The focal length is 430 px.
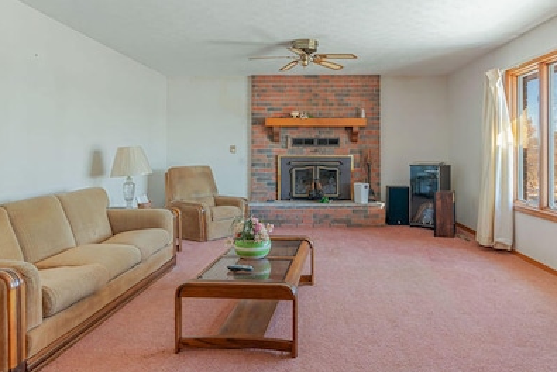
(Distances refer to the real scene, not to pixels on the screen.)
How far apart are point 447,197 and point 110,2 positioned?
445 centimetres

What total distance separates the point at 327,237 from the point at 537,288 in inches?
102

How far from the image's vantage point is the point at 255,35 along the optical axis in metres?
4.37

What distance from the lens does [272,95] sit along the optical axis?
22.2 ft

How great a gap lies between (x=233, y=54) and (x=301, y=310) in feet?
10.9

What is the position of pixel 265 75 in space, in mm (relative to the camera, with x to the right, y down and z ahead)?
(-186, -1747, 6698)

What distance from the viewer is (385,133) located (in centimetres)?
678

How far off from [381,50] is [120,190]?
11.7 ft

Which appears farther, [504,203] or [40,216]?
[504,203]

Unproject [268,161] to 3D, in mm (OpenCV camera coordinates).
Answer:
(-139, -406, 6889)

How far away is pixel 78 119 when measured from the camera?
4487 millimetres

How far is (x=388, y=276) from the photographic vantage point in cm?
388

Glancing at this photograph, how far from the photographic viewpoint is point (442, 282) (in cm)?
370

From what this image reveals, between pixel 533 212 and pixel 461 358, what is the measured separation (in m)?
2.54

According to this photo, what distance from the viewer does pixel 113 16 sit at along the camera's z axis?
384 cm

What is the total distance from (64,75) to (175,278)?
2221 millimetres

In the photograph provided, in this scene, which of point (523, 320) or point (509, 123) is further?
point (509, 123)

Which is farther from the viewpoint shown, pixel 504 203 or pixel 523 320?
pixel 504 203

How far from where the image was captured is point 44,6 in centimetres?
365

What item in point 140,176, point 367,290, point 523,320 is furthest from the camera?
point 140,176

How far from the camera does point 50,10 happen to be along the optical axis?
3761 mm

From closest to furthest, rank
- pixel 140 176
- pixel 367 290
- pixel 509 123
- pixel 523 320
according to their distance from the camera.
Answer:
pixel 523 320 → pixel 367 290 → pixel 509 123 → pixel 140 176

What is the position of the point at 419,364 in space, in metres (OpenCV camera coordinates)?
(0.75, 0.94, 2.32)
